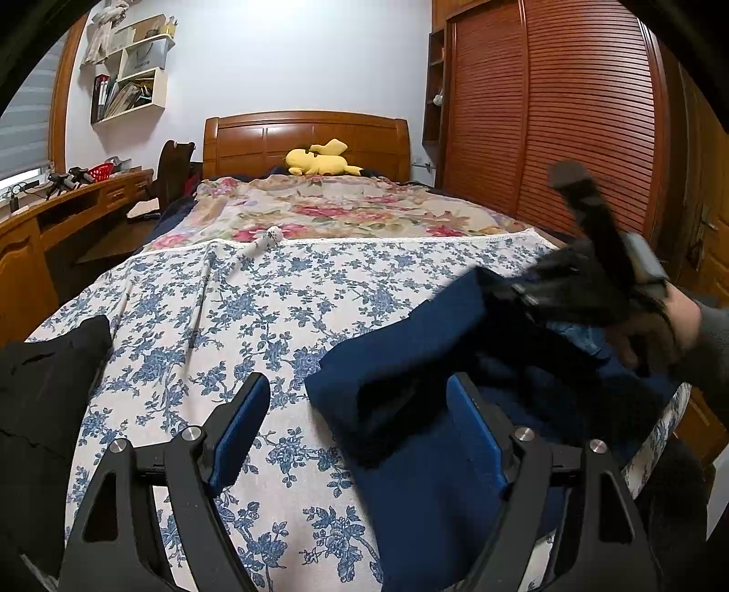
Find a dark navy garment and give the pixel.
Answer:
(410, 345)

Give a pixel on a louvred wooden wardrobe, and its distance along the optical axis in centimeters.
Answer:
[546, 114], 75.7 centimeters

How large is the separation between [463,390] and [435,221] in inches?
35.48

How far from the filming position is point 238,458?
0.074m

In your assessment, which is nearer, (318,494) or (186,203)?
(318,494)

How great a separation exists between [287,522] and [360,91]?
2129 millimetres

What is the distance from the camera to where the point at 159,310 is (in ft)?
1.169

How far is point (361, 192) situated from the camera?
54.15 inches

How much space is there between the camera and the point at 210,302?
0.378 m

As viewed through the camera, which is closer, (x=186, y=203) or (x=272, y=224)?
(x=272, y=224)

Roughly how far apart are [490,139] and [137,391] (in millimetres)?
1588

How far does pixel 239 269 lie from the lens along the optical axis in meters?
0.481

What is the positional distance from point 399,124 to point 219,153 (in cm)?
123.0

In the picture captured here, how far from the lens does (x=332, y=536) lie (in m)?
0.128

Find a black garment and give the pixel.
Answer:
[46, 373]

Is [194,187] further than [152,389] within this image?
Yes

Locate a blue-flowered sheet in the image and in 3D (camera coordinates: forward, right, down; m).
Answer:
(273, 296), at (0.414, -0.129, -0.015)

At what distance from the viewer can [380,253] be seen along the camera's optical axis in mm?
605

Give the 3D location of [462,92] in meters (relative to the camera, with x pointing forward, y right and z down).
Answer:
(1.214, 0.611, -1.258)

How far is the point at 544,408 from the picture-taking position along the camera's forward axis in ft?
0.643

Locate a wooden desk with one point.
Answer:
(68, 205)

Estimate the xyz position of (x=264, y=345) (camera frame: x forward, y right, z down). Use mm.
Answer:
(314, -109, 45)

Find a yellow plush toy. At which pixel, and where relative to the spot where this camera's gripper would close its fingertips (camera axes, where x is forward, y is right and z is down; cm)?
(321, 159), offset (135.0, -21.6, -89.3)
